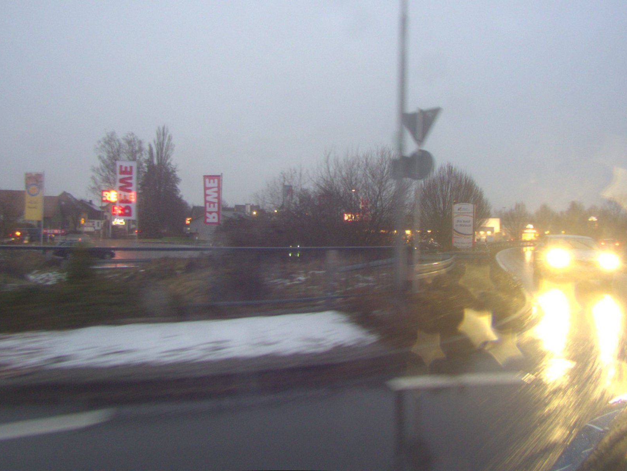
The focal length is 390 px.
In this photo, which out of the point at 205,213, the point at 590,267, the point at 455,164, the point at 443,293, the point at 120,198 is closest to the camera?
the point at 443,293

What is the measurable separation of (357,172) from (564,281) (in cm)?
989

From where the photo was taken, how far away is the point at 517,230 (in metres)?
64.3

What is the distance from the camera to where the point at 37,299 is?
18.0 ft

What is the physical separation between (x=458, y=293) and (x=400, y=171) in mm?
2064

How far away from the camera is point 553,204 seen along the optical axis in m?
72.8

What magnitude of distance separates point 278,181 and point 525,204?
56.1m

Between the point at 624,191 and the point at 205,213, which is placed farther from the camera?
the point at 205,213

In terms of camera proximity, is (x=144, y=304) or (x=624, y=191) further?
(x=624, y=191)

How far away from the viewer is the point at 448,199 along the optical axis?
32.3 m

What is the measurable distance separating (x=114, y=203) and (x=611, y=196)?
29.3m

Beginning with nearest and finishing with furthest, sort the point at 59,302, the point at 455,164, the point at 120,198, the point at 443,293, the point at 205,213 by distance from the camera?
1. the point at 59,302
2. the point at 443,293
3. the point at 120,198
4. the point at 205,213
5. the point at 455,164

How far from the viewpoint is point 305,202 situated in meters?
19.9

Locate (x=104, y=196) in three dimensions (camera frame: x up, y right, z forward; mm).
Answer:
(4777, -26554, 47701)

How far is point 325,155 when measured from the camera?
70.2ft

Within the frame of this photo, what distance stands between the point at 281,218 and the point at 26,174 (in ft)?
82.3

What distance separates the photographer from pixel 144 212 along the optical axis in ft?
232

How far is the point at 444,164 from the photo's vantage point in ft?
114

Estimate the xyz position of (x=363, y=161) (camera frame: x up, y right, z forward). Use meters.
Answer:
(3.74, 2.61, 20.67)

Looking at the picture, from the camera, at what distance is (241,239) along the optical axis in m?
9.63

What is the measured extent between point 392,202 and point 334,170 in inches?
142

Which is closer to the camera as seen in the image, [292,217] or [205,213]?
[292,217]

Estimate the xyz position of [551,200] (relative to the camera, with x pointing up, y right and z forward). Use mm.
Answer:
(6075, 42583, 73010)
